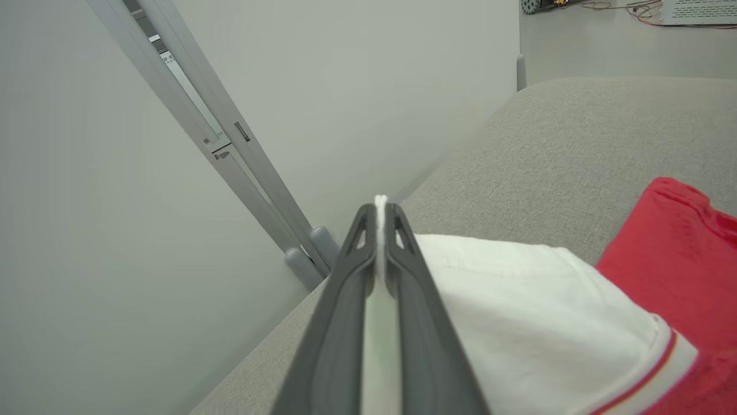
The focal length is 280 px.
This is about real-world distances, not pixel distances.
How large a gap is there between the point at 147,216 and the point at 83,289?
0.430 feet

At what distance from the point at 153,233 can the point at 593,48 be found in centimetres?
208.8

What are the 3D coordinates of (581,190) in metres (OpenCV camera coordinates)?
(0.226, -0.008, 0.293)

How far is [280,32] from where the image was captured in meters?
0.458

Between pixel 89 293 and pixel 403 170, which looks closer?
pixel 89 293

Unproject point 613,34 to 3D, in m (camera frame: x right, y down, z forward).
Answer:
(1.394, -0.927, 1.523)

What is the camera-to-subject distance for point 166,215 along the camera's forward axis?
42.4 centimetres

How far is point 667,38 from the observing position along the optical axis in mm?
1314

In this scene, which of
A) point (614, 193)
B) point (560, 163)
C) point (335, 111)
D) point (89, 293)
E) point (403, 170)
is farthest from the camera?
point (403, 170)

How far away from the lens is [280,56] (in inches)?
18.50

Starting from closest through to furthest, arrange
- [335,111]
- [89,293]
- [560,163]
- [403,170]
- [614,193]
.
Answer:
[614,193], [560,163], [89,293], [335,111], [403,170]

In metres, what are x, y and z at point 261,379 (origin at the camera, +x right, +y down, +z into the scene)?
(-0.101, 0.172, 0.261)

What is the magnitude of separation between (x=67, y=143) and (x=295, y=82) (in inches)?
12.87

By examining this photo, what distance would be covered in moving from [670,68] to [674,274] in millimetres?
1565

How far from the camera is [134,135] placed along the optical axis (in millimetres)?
373

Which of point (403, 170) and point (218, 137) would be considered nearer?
point (218, 137)

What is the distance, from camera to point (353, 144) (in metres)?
0.625

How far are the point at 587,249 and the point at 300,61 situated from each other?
19.40 inches

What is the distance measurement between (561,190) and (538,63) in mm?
1655

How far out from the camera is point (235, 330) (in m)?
0.558

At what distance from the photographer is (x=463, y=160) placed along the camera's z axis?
422 millimetres

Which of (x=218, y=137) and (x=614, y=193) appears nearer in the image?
(x=614, y=193)

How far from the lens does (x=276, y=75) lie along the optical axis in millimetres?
475
